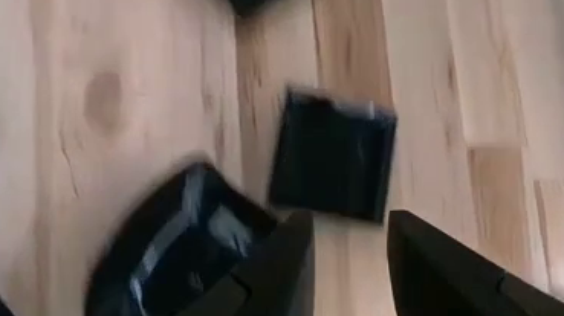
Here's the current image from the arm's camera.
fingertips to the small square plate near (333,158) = 14.5 cm
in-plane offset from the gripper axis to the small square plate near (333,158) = right: 0.1 cm; down: 3.9 cm
